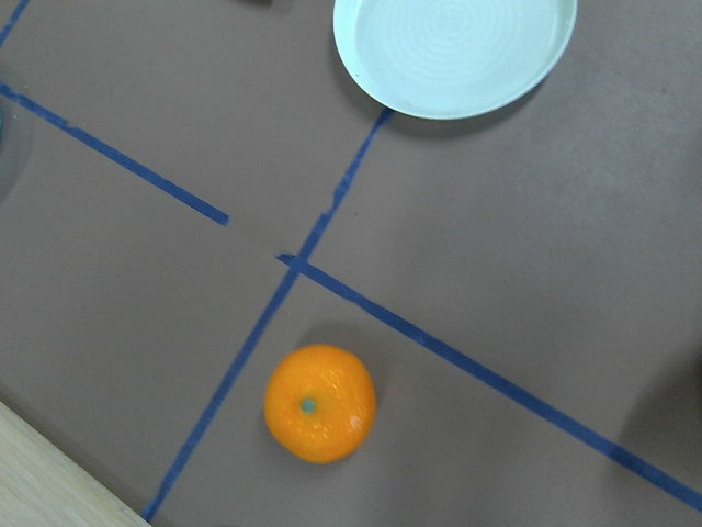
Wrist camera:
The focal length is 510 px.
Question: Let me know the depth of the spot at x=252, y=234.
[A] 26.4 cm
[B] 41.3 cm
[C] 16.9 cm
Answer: B

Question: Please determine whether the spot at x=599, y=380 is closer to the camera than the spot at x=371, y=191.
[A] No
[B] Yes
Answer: B

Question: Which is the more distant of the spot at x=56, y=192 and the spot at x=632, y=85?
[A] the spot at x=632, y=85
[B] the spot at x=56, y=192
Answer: B

